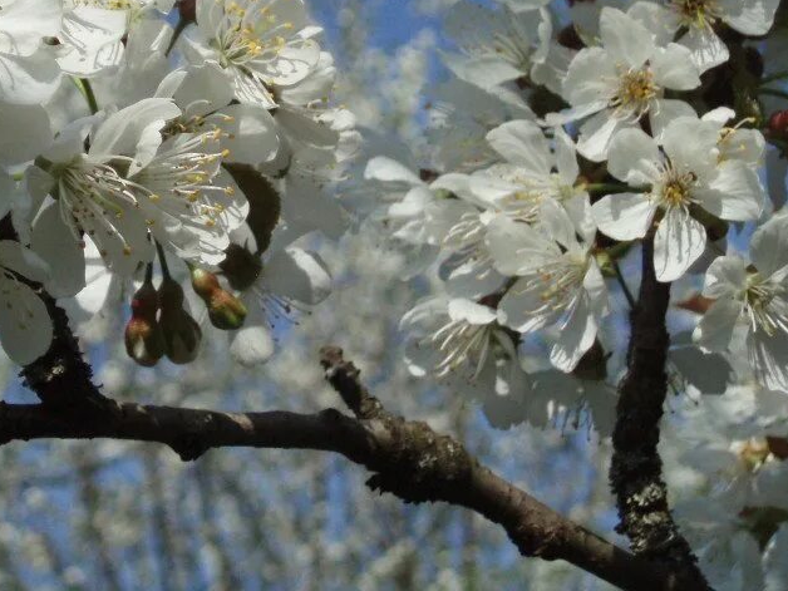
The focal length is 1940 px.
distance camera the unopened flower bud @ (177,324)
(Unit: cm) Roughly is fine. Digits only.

30

